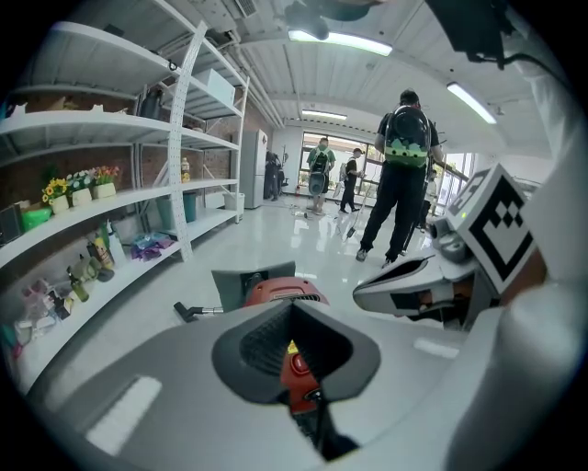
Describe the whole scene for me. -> This is a bright indoor room with a shiny pale floor, long ceiling lights and windows at the far end. White shelves on the left hold small potted flowers, bottles and other items, and several people are standing further back, some wearing backpacks. In front, there is a dark gripper with a red object near it.
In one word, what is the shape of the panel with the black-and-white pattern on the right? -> Square
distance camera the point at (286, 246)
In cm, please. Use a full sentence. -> The point at (286, 246) sits 145 centimeters from the camera.
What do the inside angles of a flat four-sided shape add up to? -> They add up to 360 degrees.
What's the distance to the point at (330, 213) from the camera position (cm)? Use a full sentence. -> The camera sees the point at (330, 213) at a depth of 308 centimeters.
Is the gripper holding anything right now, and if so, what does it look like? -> It isn't clear that the gripper is holding anything, though a red and black object can be seen just beyond and below its dark jaws.
